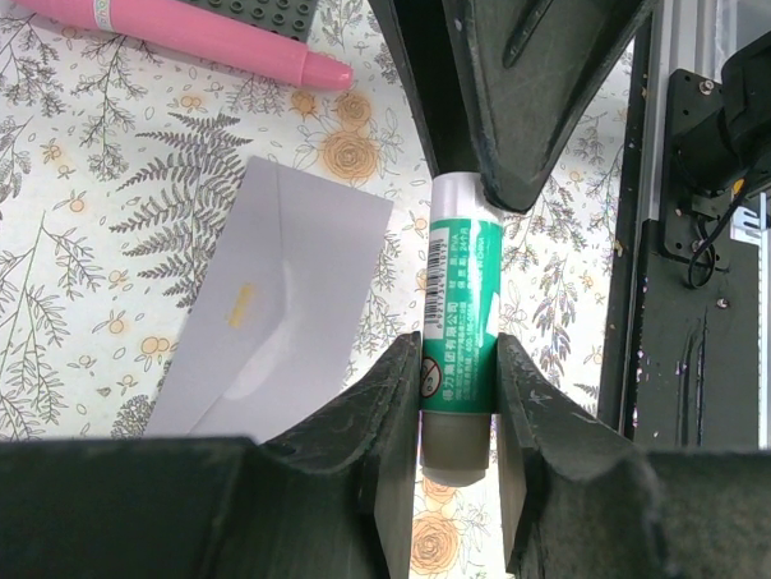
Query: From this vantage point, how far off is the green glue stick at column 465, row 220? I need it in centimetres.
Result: Roughly 13.7 centimetres.
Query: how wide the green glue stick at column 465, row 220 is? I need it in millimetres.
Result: roughly 18 millimetres
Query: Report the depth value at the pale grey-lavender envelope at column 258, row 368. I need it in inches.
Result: Close to 14.6 inches.
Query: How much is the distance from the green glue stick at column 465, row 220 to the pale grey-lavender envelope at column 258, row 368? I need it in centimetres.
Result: The distance is about 28.2 centimetres.
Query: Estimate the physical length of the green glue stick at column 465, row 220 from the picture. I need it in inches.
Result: 3.0 inches or so.
